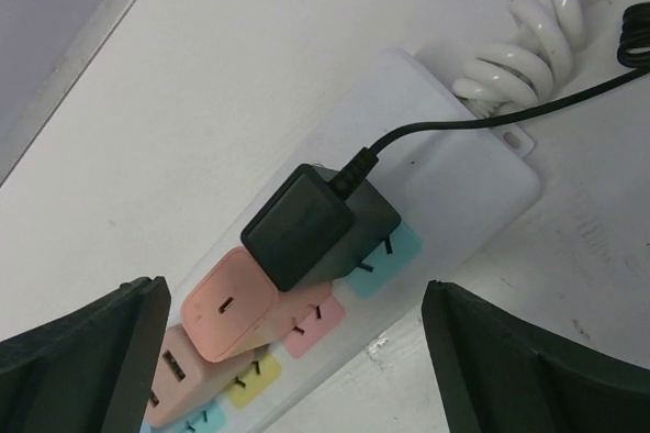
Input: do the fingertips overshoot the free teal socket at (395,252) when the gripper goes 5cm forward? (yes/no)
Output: yes
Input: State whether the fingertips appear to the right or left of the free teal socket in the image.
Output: left
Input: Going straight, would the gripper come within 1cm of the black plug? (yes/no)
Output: no
